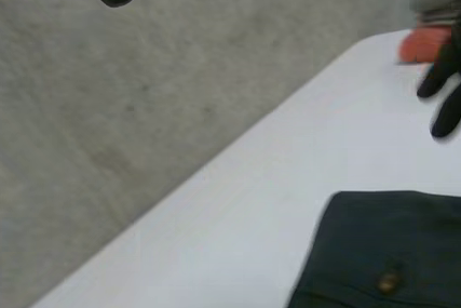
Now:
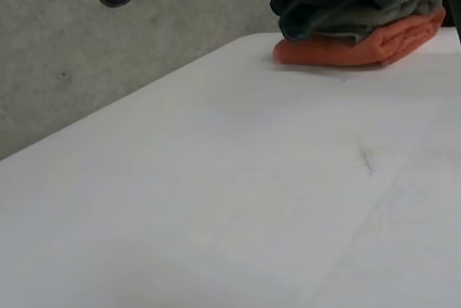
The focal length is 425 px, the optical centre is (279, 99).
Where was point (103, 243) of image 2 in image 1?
[287, 265]
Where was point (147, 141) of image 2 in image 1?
[297, 161]
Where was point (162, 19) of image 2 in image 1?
[282, 41]
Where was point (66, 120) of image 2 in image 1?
[216, 150]
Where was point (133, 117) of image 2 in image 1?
[275, 139]
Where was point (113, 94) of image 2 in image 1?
[251, 119]
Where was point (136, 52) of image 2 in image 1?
[264, 77]
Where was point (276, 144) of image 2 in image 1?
[431, 150]
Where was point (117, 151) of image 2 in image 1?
[271, 175]
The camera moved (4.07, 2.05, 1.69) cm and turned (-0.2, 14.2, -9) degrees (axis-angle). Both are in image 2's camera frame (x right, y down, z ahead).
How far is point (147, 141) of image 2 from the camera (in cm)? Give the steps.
Same point in image 1: (297, 161)
Lens distortion: small
Corrected for the turn = (297, 161) rotated by (0.2, -14.2, 9) degrees = (181, 155)
Parallax in x = 181 - 147 = 34 px
Pixels from centre = 181 - 279 = -98 px
Depth = (focal length * move right - pixels from centre * move ahead) / parallax = (425 * 4.07 - (-98) * 1.69) / 34 = (1729.75 - (-165.62)) / 34 = 1895.37 / 34 = 55.7 cm
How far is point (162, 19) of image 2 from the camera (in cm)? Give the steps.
Same point in image 1: (282, 41)
Lens distortion: small
Corrected for the turn = (282, 41) rotated by (0.2, -14.2, 9) degrees = (185, 31)
Parallax in x = 185 - 162 = 23 px
Pixels from centre = 185 - 279 = -94 px
Depth = (focal length * move right - pixels from centre * move ahead) / parallax = (425 * 4.07 - (-94) * 1.69) / 23 = (1729.75 - (-158.86)) / 23 = 1888.61 / 23 = 82.1 cm
